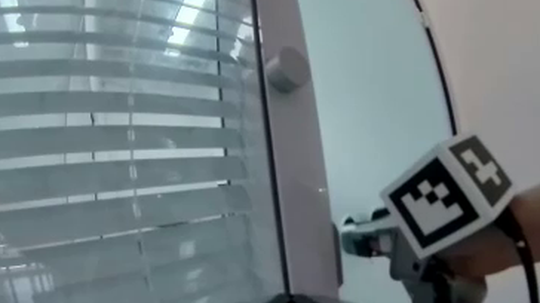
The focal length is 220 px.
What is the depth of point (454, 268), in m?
0.158
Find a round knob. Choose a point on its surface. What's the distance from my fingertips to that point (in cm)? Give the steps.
Where the fingertips would meet: pixel (296, 285), depth ≈ 11.0 cm
Round knob: pixel (282, 73), depth ≈ 13.7 cm
Forward = object depth - fingertip depth = 13.7 - 11.0 = 2.7 cm
Right of the fingertips ≈ -0.7 cm
Down from the fingertips ≈ -12.5 cm
Distance = sqrt(forward^2 + right^2 + down^2) = sqrt(2.7^2 + (-0.7)^2 + (-12.5)^2) = 12.8 cm
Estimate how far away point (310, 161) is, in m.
0.160
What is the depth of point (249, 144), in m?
0.138
